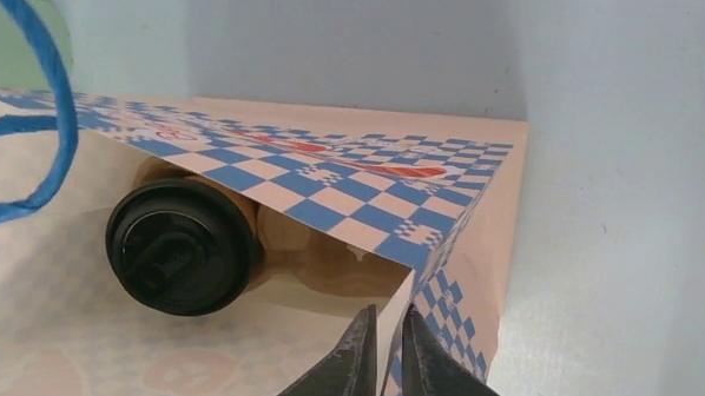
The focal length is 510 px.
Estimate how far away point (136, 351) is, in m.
0.311
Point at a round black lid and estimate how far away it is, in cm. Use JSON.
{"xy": [183, 248], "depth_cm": 29.5}
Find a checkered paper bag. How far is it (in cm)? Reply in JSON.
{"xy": [24, 334], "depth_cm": 30.2}
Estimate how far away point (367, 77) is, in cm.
38.8
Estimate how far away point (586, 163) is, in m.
0.359
